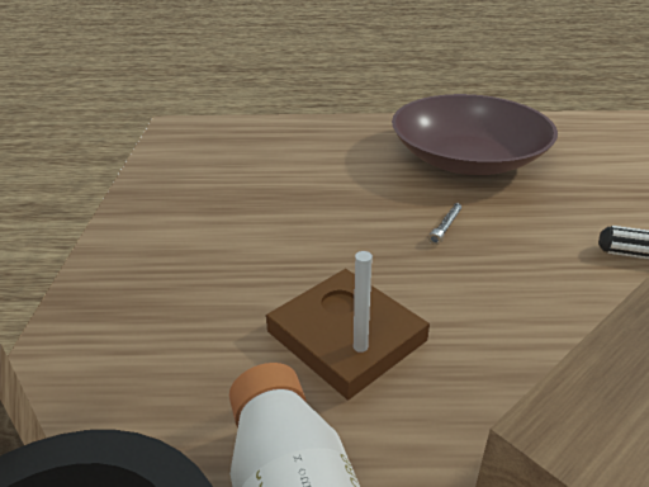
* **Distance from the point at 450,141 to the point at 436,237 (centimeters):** 14 cm
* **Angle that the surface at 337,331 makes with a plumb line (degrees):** 90°
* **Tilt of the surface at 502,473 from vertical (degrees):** 0°
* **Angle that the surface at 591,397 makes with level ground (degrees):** 0°
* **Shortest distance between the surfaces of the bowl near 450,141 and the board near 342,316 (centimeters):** 13 cm
